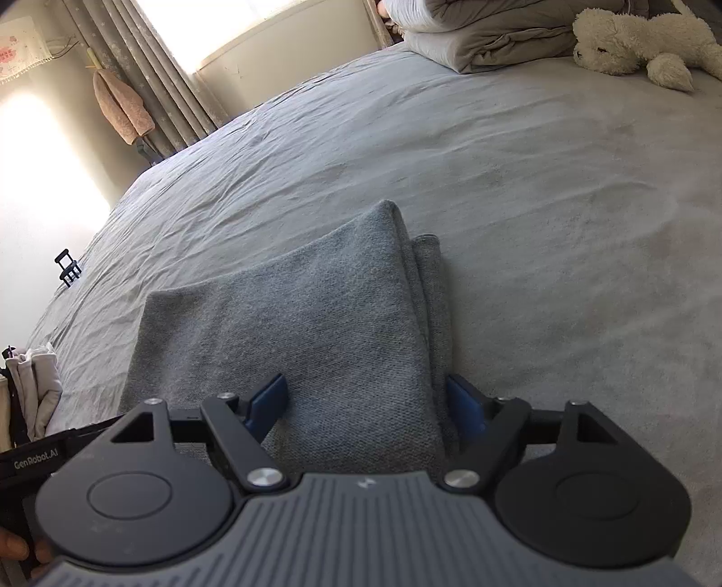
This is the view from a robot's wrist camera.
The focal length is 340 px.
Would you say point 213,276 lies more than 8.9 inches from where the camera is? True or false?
true
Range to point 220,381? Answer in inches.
approximately 6.4 inches
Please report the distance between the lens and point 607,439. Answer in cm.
approximately 6.2 centimeters
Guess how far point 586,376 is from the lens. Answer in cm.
approximately 12.6 centimeters
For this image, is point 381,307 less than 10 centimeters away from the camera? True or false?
false
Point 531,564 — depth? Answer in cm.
approximately 3.3 centimeters
